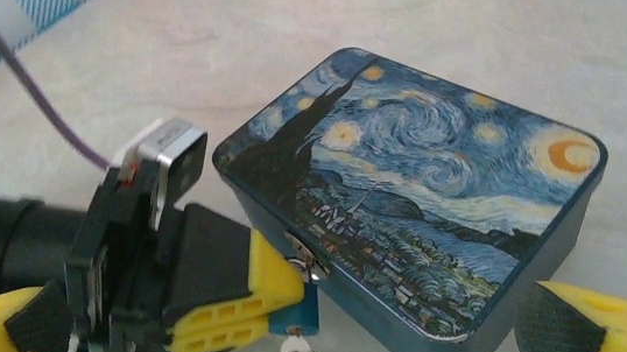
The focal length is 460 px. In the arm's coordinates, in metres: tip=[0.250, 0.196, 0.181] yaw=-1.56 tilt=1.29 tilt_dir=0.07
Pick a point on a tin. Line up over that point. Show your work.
Tin: pixel (427, 206)
Where the gripper would land: below the picture
Error right in the picture ≈ 0.047 m
Error up in the picture ≈ 0.091 m
Picture right, in the arm's axes = (cos(yaw), sin(yaw)) = (cos(-1.56), sin(-1.56)) = (0.011, -1.000)
Picture up, in the arm's axes = (-sin(yaw), cos(yaw)) = (1.000, 0.011)
Move = error right × picture right + error up × picture up = 0.047 × (0.011, -1.000) + 0.091 × (1.000, 0.011) = (0.092, -0.046) m
Target = tip + move = (0.250, 0.196) + (0.092, -0.046) = (0.342, 0.150) m
Length of the move = √(0.092² + (-0.046)²) = 0.103 m
Lined up before moving (within 0.02 m)? 0.103 ≥ 0.02, so no
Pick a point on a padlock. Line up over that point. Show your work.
Padlock: pixel (294, 309)
Where the gripper would land: below the picture
Error right in the picture ≈ -0.024 m
Error up in the picture ≈ 0.064 m
Picture right, in the arm's axes = (cos(yaw), sin(yaw)) = (cos(-1.56), sin(-1.56)) = (0.011, -1.000)
Picture up, in the arm's axes = (-sin(yaw), cos(yaw)) = (1.000, 0.011)
Move = error right × picture right + error up × picture up = -0.024 × (0.011, -1.000) + 0.064 × (1.000, 0.011) = (0.064, 0.025) m
Target = tip + move = (0.250, 0.196) + (0.064, 0.025) = (0.314, 0.221) m
Length of the move = √(0.064² + 0.025²) = 0.069 m
Lined up before moving (within 0.02 m)? 0.069 ≥ 0.02, so no
